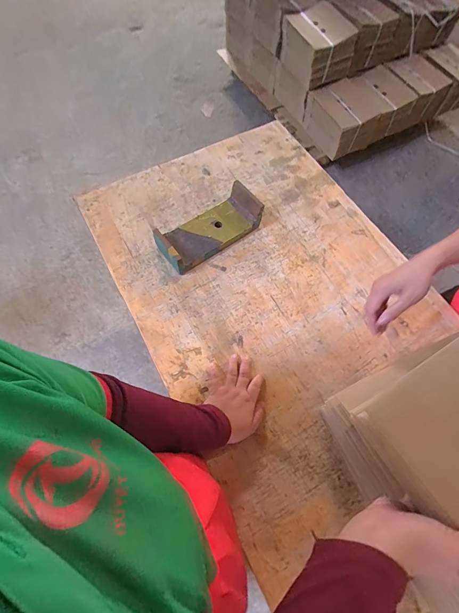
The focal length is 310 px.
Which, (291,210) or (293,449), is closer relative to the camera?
(293,449)

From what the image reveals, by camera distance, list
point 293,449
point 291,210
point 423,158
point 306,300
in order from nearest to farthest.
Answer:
point 293,449 → point 306,300 → point 291,210 → point 423,158

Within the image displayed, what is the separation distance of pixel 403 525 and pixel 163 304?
0.515m

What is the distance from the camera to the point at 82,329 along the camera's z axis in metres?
1.430

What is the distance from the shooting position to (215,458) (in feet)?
1.729

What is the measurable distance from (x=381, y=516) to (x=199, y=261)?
53.7cm

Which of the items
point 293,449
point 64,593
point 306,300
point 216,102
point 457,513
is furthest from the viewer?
point 216,102

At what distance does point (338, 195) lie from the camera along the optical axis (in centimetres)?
78.6

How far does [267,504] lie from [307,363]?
0.827ft

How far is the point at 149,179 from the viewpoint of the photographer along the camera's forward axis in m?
0.779

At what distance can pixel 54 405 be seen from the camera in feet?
0.653

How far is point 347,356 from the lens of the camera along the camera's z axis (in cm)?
61.5

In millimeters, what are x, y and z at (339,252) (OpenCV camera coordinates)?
(257, -126, 718)

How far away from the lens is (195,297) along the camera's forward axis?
2.162 ft

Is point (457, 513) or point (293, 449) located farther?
point (293, 449)

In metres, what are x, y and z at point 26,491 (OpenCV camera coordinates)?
(-0.106, 0.097, 0.162)

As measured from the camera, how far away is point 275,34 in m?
1.886

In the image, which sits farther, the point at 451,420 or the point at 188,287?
the point at 188,287

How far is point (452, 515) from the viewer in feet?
0.980

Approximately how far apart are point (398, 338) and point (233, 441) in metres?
0.390

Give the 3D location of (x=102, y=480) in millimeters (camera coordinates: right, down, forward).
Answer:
(-79, 108, 192)

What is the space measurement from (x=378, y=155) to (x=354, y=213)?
1615 millimetres

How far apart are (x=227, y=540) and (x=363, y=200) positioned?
6.406ft
